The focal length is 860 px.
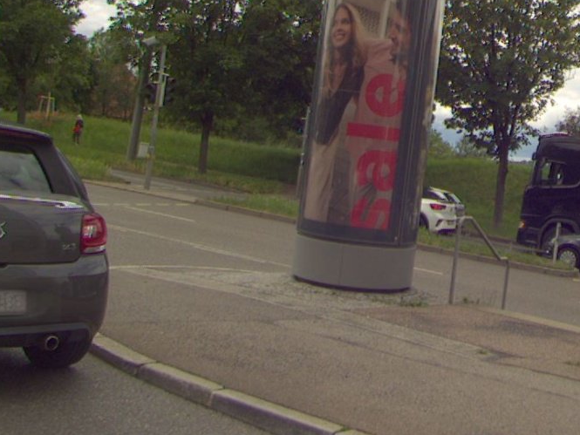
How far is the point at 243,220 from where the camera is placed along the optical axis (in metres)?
22.3

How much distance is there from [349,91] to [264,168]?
3264 centimetres

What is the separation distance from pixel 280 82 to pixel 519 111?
12387mm

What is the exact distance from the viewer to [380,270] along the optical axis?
9785 millimetres

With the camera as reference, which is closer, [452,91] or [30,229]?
[30,229]

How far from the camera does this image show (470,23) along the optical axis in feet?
90.0

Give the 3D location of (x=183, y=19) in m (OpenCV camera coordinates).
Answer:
(-3.74, -6.97, 32.51)

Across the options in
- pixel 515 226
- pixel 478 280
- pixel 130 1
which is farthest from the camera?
pixel 130 1

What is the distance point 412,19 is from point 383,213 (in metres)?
2.14

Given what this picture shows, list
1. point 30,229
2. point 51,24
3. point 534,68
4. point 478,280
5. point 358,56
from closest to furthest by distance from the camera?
point 30,229 → point 358,56 → point 478,280 → point 534,68 → point 51,24

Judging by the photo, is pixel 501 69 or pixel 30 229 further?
pixel 501 69

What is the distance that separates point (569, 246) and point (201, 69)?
59.0ft

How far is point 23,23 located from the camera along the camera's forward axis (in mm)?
38059

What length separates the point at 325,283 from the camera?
9.88 metres

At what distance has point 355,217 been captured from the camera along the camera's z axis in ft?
32.0

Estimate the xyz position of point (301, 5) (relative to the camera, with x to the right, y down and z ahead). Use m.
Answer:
(0.49, -8.37, 35.59)

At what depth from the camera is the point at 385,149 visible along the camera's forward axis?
9700 mm

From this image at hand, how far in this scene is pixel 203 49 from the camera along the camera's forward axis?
3429 cm

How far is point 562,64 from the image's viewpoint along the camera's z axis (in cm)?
2619

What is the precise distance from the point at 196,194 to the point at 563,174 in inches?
461

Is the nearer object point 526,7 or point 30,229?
point 30,229

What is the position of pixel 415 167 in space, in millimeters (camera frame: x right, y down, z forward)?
(1444, -542, 9859)

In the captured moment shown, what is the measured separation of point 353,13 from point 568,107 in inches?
1117
